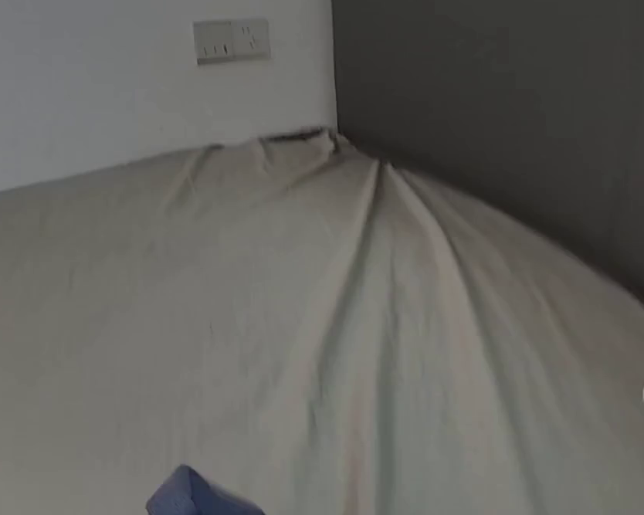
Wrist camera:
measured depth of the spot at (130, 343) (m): 0.367
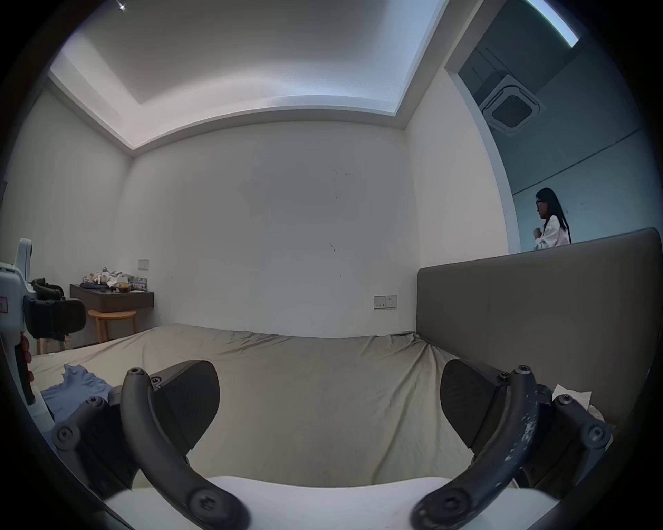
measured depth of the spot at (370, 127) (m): 1.530
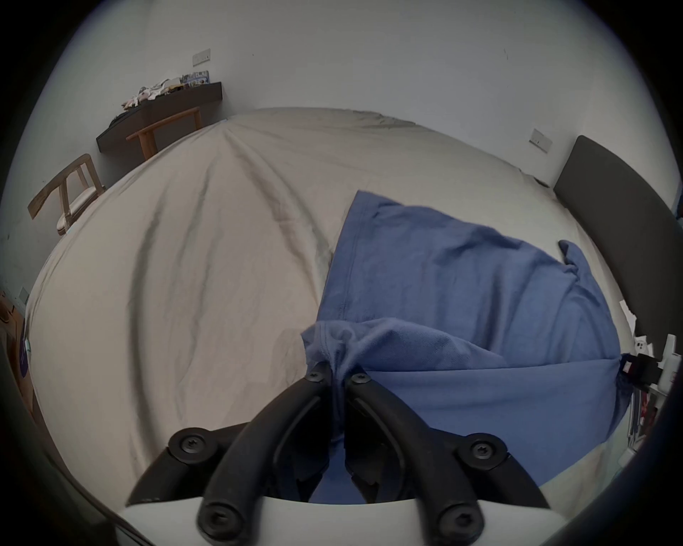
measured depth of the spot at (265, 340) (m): 0.135
